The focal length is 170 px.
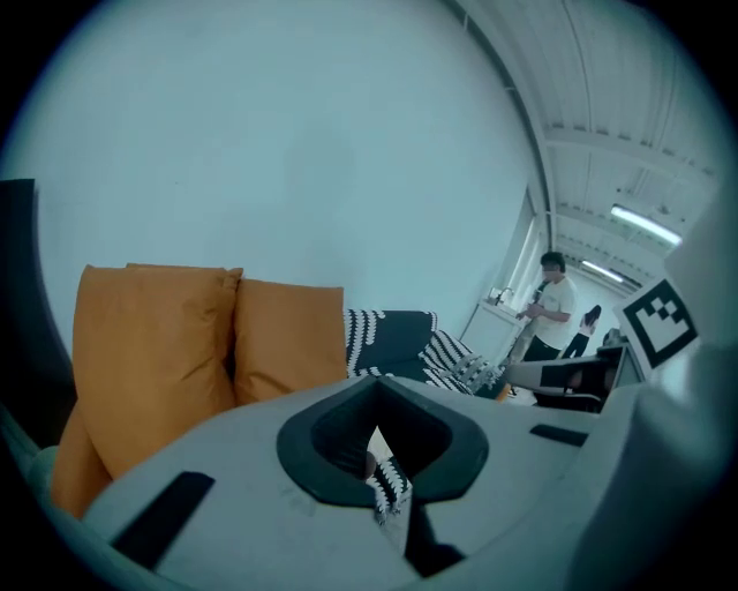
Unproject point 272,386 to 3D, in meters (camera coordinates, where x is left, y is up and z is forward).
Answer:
(0.272, -0.249, 0.400)

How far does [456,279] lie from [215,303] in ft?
4.36

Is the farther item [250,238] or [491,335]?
[491,335]

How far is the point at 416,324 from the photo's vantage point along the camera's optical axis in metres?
1.05

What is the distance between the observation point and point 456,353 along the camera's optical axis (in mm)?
1006

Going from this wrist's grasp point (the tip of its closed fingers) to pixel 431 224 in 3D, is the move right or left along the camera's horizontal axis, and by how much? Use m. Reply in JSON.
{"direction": "right", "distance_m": 0.304}

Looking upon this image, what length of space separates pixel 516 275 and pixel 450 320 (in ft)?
7.96

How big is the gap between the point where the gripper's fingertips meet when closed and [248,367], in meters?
0.47

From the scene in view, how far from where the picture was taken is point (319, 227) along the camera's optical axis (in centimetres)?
59.0

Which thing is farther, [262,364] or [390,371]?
[390,371]

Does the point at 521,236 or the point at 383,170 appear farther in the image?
the point at 521,236

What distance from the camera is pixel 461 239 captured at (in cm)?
108.0

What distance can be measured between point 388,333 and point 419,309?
1.055 ft

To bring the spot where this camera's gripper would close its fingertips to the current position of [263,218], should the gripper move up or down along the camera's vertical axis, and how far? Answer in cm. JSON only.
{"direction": "up", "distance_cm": 29.2}

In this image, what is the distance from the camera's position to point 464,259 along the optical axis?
1179 mm

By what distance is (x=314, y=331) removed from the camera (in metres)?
0.53

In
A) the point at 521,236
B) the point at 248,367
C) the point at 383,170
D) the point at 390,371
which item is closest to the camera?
the point at 248,367

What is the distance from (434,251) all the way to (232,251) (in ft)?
3.12

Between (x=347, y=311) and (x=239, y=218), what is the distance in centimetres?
55.2

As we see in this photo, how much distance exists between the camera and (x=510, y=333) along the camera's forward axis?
4.636 ft

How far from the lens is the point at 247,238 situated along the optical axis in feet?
1.55

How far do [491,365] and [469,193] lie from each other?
1.07m

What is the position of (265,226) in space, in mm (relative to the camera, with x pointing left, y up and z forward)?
(347, 216, 490)

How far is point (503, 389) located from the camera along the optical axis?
76.3 cm

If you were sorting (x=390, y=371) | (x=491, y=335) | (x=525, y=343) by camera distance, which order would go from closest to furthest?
(x=390, y=371)
(x=491, y=335)
(x=525, y=343)

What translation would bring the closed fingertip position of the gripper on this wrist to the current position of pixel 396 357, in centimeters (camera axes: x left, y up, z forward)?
(-12.2, -31.8, 87.2)

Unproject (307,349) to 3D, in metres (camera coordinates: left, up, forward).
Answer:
(0.201, -0.167, 0.496)
